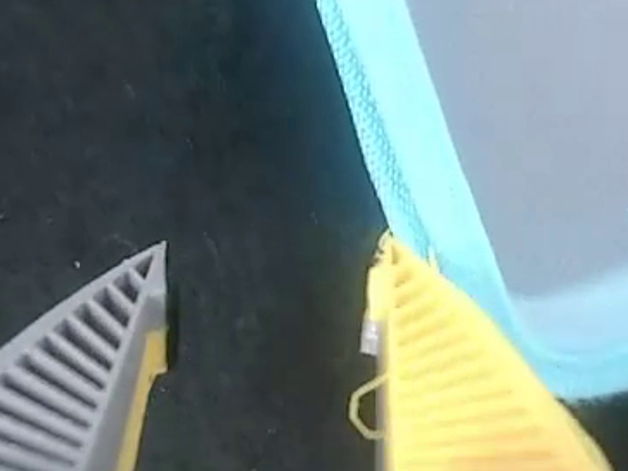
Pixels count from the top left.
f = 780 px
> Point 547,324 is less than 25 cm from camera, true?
yes
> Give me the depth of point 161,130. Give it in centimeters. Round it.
15
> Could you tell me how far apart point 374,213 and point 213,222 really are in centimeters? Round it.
3
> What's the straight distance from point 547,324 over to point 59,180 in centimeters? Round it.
10
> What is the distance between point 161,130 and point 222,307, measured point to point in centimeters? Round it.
4
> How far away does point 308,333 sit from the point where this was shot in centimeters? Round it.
16
